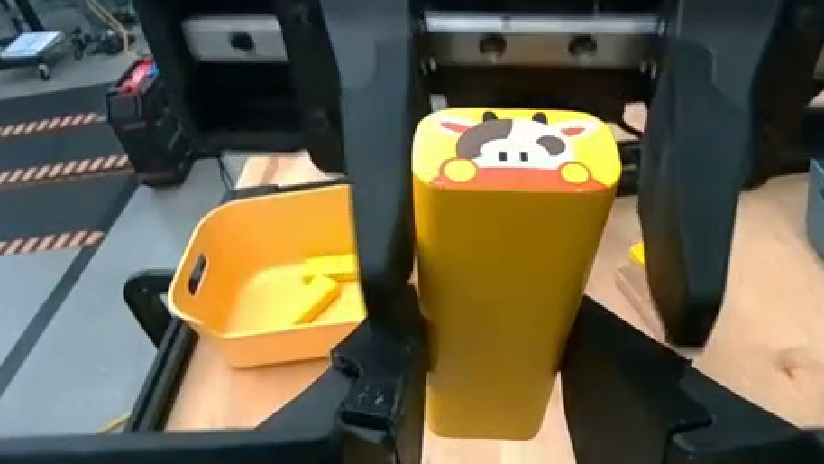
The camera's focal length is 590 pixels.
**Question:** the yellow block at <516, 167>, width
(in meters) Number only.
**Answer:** 0.024

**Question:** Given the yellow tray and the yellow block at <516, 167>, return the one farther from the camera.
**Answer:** yellow tray

